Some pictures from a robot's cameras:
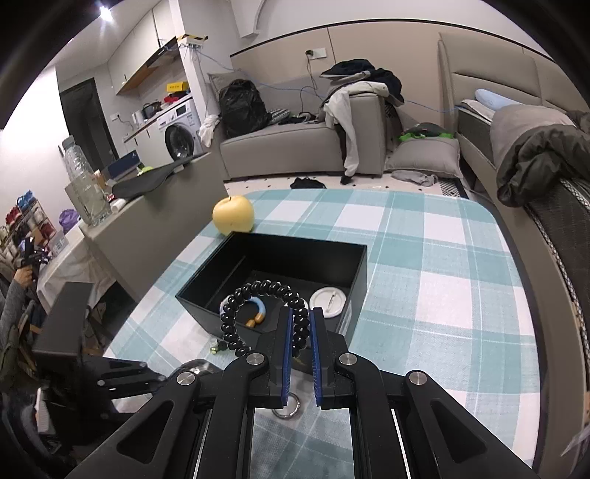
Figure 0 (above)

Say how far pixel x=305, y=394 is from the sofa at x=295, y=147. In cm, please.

135.4 centimetres

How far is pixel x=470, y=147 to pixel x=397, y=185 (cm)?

53.3 centimetres

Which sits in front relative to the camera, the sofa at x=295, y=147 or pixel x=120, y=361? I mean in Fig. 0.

pixel x=120, y=361

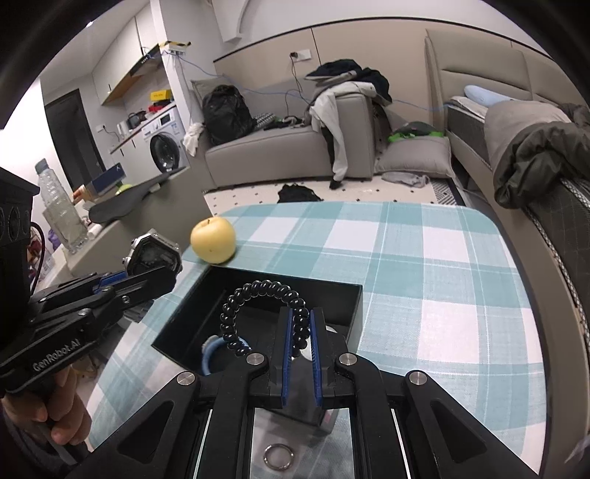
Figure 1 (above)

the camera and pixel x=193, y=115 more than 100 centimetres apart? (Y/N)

Y

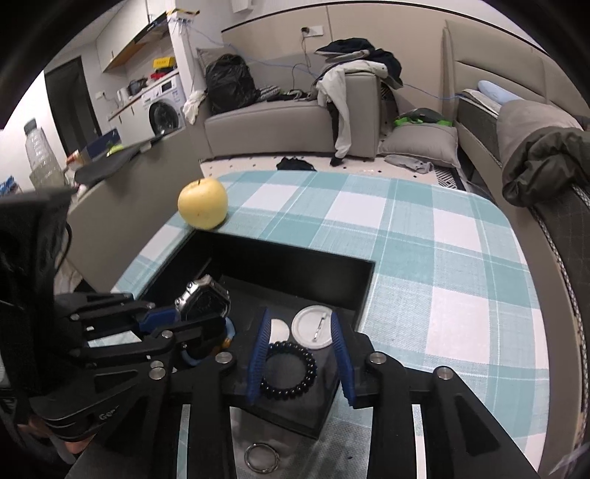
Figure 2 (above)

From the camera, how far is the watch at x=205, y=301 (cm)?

14.5 centimetres

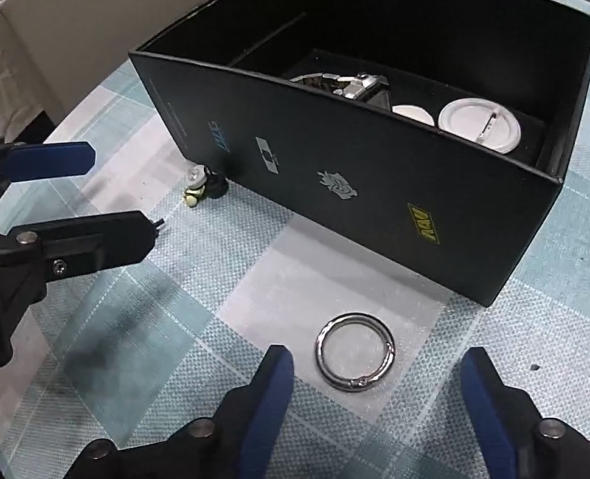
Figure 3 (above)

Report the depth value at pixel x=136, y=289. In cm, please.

16.2 centimetres

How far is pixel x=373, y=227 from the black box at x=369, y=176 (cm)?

2.7 centimetres

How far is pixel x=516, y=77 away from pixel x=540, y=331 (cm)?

12.5 centimetres

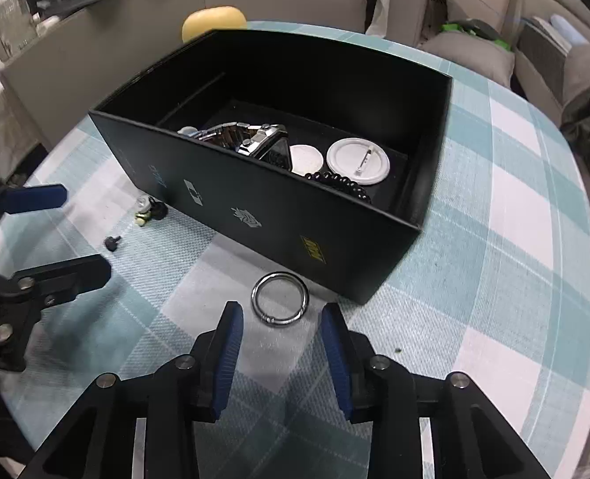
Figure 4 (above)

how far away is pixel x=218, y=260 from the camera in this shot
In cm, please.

14.2 centimetres

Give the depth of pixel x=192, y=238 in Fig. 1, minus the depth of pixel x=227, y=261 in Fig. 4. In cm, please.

18.3 centimetres

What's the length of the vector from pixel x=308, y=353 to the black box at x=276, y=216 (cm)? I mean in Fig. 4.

6.5 centimetres

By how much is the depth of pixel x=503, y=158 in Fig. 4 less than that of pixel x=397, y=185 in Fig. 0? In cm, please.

96.2 centimetres

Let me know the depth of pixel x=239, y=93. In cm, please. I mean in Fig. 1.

129.1 centimetres

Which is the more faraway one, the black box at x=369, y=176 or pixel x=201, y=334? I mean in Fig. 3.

pixel x=201, y=334

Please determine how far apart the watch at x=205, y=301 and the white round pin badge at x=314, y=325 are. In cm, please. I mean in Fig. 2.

9.5 centimetres

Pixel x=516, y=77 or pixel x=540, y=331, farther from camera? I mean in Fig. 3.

pixel x=516, y=77

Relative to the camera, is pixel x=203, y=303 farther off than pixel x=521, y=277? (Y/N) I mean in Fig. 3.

Y

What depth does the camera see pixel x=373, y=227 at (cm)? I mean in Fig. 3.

12.8 centimetres

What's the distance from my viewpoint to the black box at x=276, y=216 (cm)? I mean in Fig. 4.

9.9 centimetres

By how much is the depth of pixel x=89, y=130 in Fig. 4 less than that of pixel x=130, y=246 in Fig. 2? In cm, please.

12.1 centimetres

